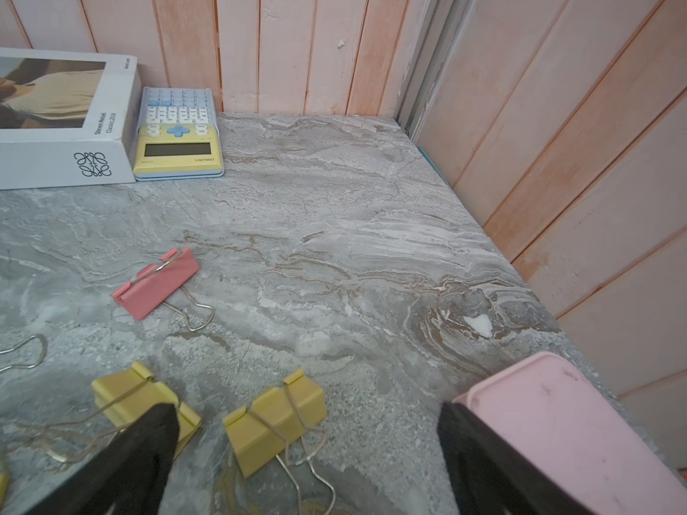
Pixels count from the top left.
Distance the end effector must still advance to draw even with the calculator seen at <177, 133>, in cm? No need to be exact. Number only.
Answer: 26
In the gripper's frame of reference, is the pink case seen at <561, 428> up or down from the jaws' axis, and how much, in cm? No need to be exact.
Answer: 6 down
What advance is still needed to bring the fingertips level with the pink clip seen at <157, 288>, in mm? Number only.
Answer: 99
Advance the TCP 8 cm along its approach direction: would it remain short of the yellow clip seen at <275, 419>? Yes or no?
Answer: No
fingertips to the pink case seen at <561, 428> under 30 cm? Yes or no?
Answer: Yes
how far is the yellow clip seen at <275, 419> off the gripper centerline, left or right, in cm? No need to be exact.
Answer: 2 left
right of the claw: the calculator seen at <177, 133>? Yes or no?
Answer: No
